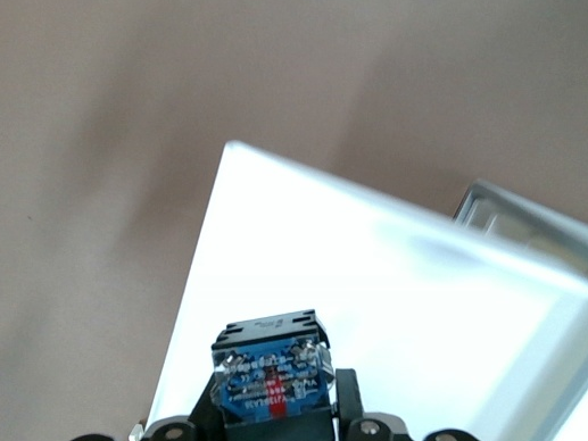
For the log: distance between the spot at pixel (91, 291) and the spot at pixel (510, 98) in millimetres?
527
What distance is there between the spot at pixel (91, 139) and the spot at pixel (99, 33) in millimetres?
110
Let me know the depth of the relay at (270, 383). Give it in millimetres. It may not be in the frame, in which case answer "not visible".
135
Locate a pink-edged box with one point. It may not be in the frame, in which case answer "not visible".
not visible
